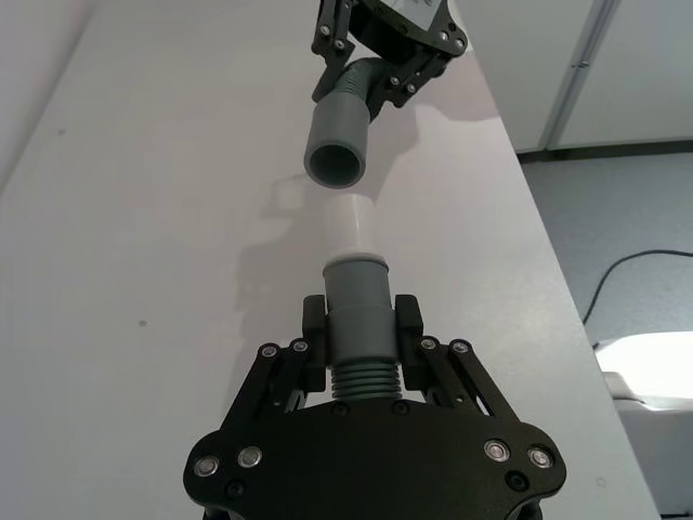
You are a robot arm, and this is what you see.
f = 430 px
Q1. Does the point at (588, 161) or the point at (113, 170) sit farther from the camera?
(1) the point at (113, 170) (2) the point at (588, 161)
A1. (2) the point at (588, 161)

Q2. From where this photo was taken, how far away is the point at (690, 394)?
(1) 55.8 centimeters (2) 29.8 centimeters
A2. (1) 55.8 centimeters

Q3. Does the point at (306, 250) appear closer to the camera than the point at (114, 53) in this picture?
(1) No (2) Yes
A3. (2) Yes

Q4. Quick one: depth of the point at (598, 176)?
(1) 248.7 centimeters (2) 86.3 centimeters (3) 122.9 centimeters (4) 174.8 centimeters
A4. (3) 122.9 centimeters

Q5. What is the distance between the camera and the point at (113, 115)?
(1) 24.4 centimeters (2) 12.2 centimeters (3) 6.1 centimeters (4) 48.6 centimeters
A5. (4) 48.6 centimeters

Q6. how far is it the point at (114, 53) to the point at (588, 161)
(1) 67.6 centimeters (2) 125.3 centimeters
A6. (2) 125.3 centimeters

